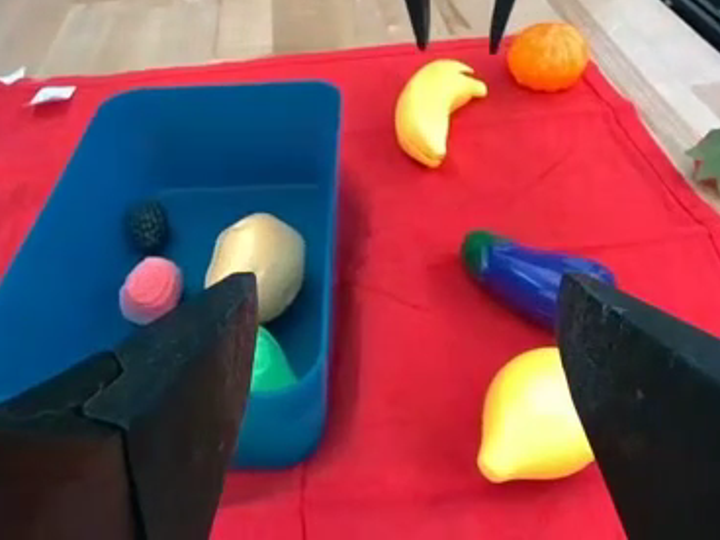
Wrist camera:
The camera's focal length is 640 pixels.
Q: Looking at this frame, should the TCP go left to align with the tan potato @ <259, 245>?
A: Yes.
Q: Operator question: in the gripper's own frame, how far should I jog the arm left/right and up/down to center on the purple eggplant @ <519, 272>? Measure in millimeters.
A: Right 62 millimeters, down 72 millimeters.
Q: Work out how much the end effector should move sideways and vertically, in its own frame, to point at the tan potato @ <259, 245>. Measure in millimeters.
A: Left 53 millimeters, down 63 millimeters.
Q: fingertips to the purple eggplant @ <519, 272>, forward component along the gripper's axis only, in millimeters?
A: 155 millimeters.
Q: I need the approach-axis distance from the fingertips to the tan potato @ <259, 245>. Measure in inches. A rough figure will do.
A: 6 inches.
